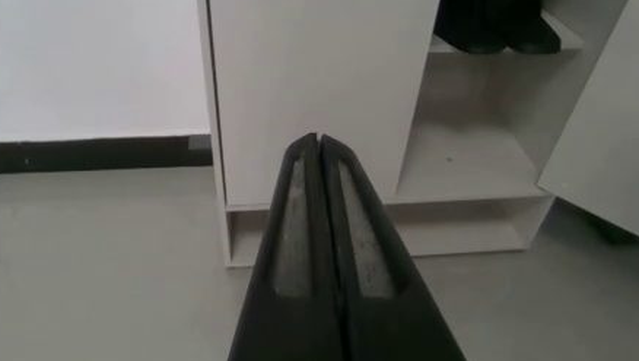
How far apart are the surface at (568, 265) and the surface at (321, 37) in real space, point to point in cm? 55.1
Judging by depth only, is the surface at (568, 265) nearer to the viewer than the surface at (250, 206)? no
The surface at (315, 82) and the surface at (587, 214): distance in cm? 60.0
How far is the surface at (393, 154) located from the surface at (165, 247) in cm? 37.9
